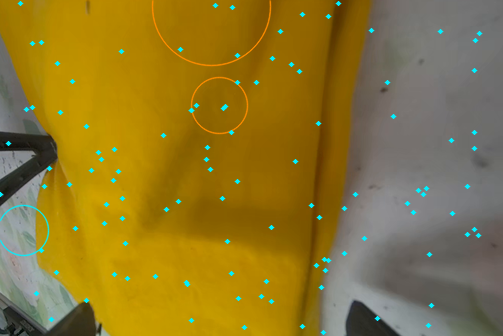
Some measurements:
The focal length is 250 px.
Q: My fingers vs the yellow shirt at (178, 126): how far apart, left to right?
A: left: 1.4 centimetres
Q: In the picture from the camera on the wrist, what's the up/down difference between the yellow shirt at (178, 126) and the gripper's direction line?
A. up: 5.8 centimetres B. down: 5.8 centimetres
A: A. up: 5.8 centimetres
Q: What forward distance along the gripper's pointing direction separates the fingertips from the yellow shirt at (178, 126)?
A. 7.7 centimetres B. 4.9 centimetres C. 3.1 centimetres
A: C. 3.1 centimetres
